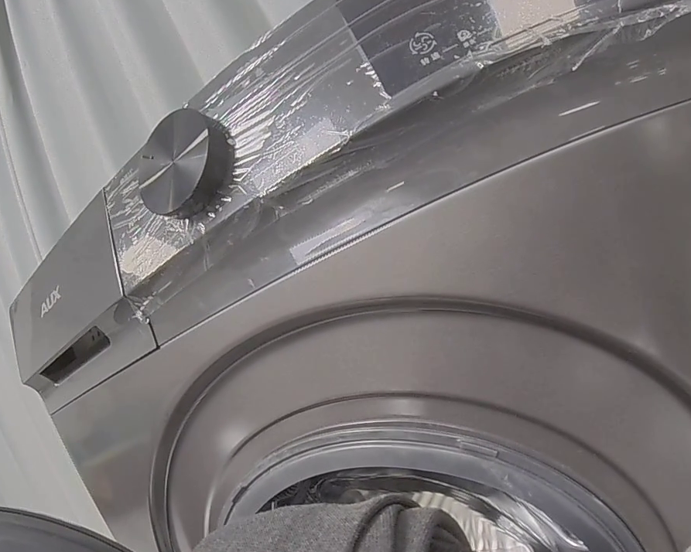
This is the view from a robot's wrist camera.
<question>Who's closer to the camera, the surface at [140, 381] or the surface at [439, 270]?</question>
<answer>the surface at [439, 270]</answer>
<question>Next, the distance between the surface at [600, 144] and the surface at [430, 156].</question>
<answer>about 2.8 inches</answer>
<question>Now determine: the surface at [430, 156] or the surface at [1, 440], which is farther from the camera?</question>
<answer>the surface at [1, 440]</answer>
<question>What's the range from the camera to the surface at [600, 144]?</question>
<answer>about 6.1 inches</answer>
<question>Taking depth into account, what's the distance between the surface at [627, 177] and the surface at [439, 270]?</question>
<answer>about 3.5 inches</answer>
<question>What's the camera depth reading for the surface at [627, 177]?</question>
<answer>about 6.0 inches</answer>
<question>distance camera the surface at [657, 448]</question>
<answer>about 6.1 inches</answer>
